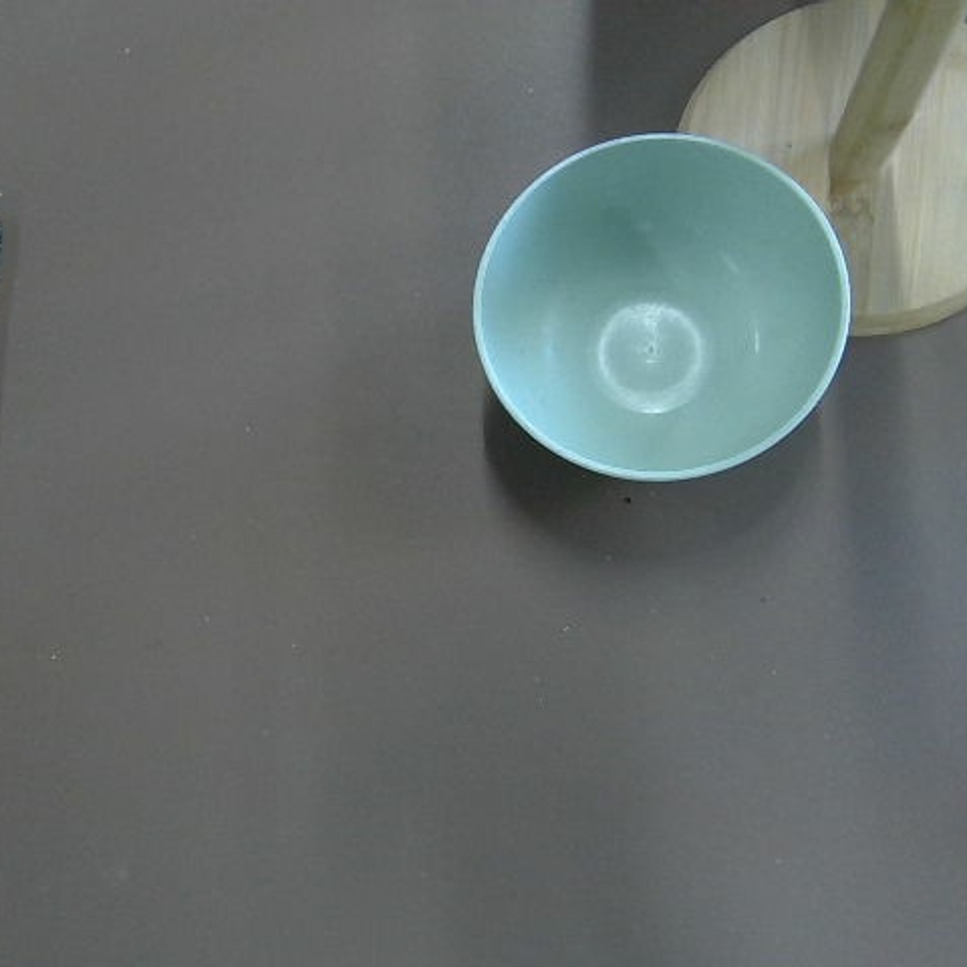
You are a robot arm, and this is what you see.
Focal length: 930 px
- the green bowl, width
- about 13.4 cm
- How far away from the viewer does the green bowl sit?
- about 38.7 cm
